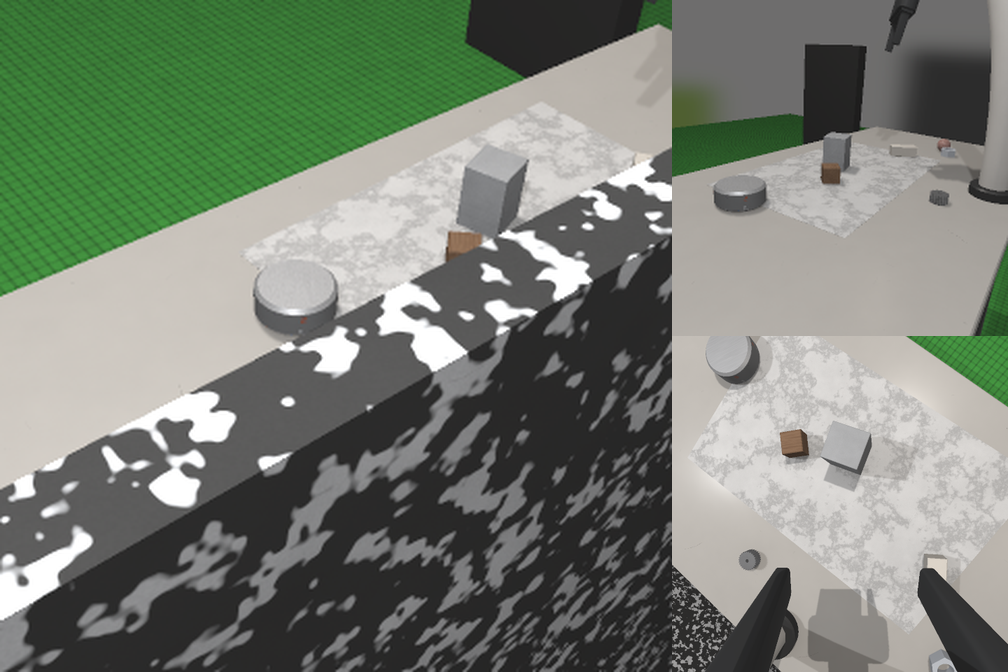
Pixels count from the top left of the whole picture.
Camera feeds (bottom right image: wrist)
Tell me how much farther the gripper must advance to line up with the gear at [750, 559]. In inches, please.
Something like 10.4 in.
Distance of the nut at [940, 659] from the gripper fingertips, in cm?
I'd put it at 34.7 cm.
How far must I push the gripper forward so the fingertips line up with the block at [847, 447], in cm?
21.9 cm.
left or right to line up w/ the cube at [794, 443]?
Left, I think.
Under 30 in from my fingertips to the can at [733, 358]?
yes
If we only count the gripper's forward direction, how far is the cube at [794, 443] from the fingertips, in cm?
28.0 cm.
